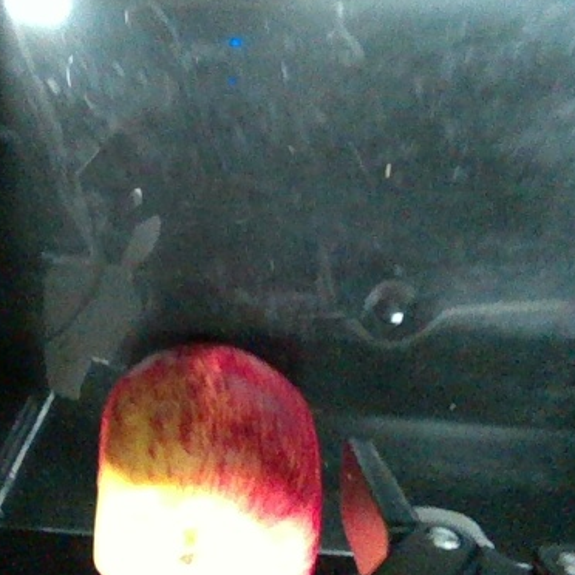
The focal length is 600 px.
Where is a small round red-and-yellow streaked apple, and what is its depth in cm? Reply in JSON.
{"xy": [209, 459], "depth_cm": 14.9}
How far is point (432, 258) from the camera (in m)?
0.19
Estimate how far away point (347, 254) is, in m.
0.19
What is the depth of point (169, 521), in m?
0.15
